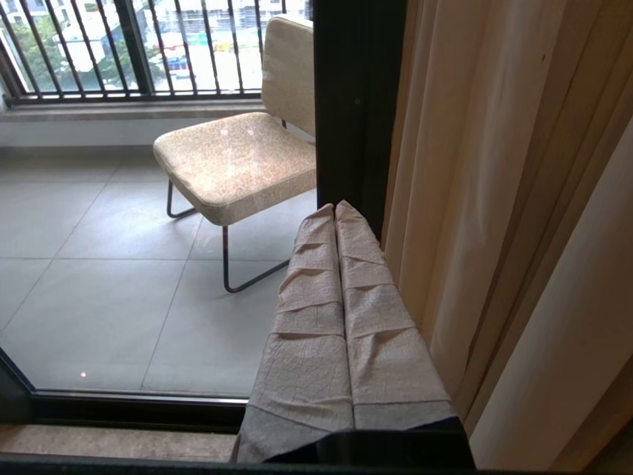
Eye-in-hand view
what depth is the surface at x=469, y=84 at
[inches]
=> 16.5 inches
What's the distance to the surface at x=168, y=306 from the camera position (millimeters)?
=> 1459 millimeters
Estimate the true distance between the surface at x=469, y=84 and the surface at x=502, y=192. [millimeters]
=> 111 millimeters
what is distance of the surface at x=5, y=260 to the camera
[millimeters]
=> 1660 millimeters
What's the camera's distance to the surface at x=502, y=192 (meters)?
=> 0.403 meters
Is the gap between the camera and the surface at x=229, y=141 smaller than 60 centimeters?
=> nope
